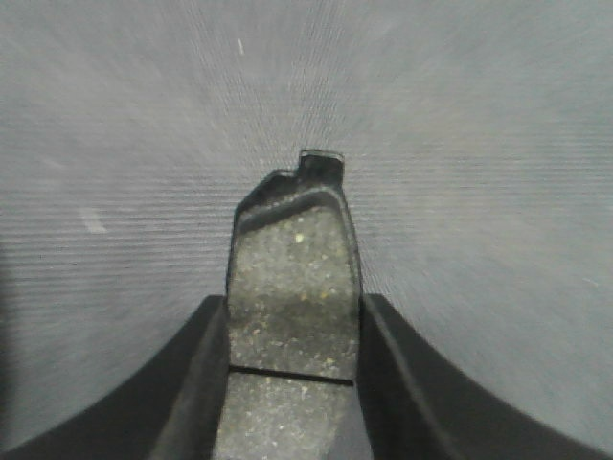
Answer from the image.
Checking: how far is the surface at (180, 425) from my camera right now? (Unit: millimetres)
71 millimetres.
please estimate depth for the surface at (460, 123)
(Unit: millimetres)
204 millimetres.
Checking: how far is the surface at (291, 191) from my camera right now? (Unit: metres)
0.117 metres.
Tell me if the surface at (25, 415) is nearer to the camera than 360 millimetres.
Yep.
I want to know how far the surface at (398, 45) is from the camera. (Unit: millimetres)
203 millimetres.
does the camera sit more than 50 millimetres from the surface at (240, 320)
Yep.
